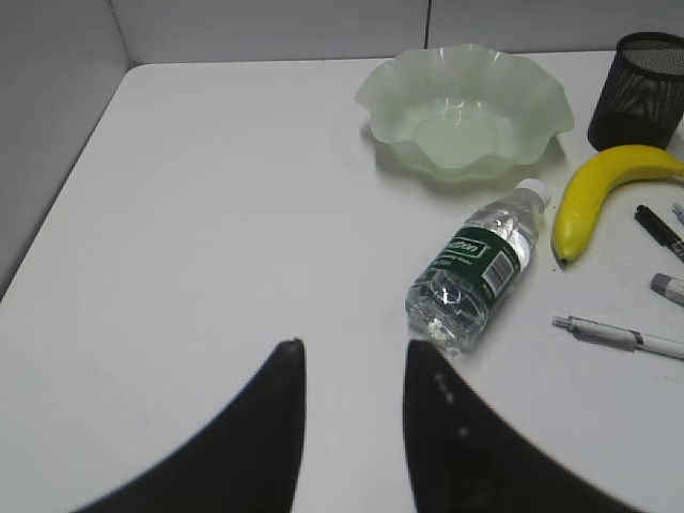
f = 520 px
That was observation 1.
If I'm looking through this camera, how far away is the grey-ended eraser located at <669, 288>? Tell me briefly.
The grey-ended eraser located at <669, 288> sits about 42.0 cm away.

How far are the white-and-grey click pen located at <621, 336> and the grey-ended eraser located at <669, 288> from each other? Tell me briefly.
Straight line: 6.6 cm.

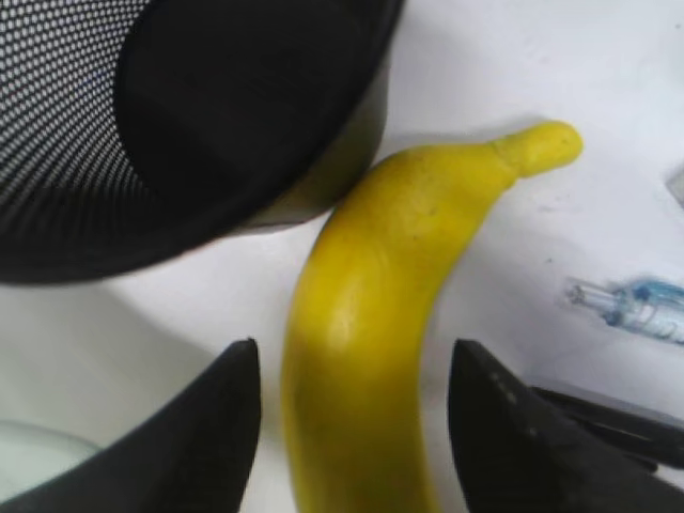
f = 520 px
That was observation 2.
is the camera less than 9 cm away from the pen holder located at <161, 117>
No

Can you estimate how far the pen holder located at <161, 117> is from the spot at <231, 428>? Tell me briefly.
It's about 9.3 cm.

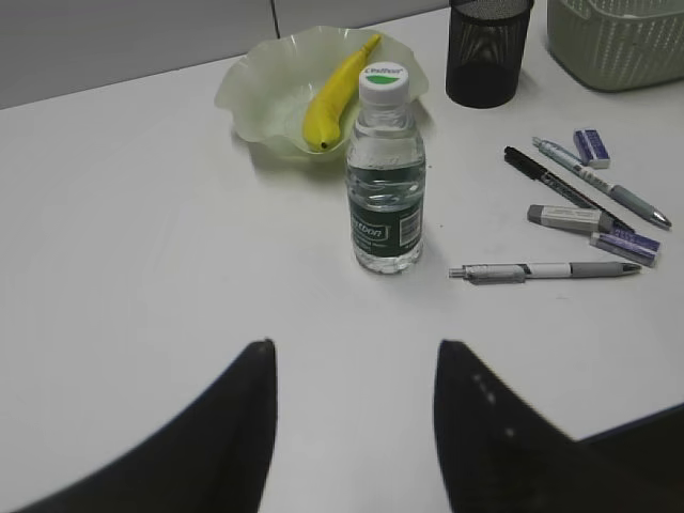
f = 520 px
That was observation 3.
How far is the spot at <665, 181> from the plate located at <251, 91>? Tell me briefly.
Just about 41.3 cm.

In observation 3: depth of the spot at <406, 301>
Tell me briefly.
41.3 cm, roughly.

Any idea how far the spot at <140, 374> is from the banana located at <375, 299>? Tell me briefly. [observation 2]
Roughly 8.1 cm in a straight line.

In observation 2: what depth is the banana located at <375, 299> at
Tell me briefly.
Estimated at 12.2 cm.

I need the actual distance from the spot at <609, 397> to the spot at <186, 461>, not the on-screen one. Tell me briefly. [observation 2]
About 12.4 cm apart.

